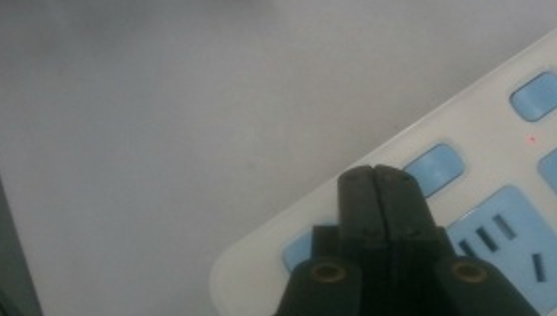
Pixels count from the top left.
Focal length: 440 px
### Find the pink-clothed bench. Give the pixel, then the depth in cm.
Not in this picture.

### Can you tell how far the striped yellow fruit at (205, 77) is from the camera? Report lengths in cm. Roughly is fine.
Striped yellow fruit not found.

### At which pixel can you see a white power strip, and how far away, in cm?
(552, 181), 12 cm

